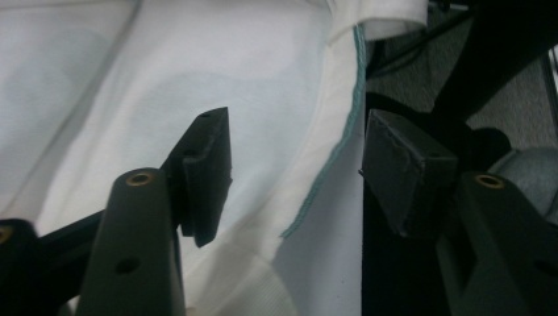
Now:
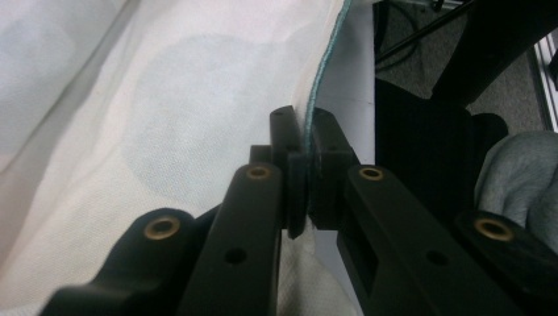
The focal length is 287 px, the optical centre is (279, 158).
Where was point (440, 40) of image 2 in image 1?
[447, 41]
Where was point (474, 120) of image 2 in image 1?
[474, 136]
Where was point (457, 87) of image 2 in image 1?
[459, 100]
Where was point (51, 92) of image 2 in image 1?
[48, 128]
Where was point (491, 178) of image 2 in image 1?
hidden
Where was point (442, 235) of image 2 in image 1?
on the gripper
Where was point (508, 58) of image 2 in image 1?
[510, 73]
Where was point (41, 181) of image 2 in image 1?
[37, 217]
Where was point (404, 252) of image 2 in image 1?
on the gripper
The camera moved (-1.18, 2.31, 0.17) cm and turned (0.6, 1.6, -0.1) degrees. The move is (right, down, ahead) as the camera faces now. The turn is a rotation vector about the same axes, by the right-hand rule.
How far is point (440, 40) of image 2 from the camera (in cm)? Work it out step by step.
Match in image 1: (447, 41)
Lens distortion: small
Without the rotation = (447, 41) rotated by (-0.6, -1.6, 0.1) degrees = (436, 47)
Shift in y = 47 - 40 = 7 px, too small to triangulate
Depth ≈ 100.9 cm
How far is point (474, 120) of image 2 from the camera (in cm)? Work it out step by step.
Match in image 1: (474, 136)
Lens distortion: small
Without the rotation = (474, 136) rotated by (-0.6, -1.6, 0.1) degrees = (462, 140)
Shift in y = 140 - 120 = 20 px
Pixels from centre = 140 - 158 = -18 px
Depth = (focal length × move down - pixels from centre × move ahead) / shift = (287 × 2.31 - (-18) × 0.17) / 20 = (662.97 - (-3.06)) / 20 = 666.03 / 20 = 33.3 cm
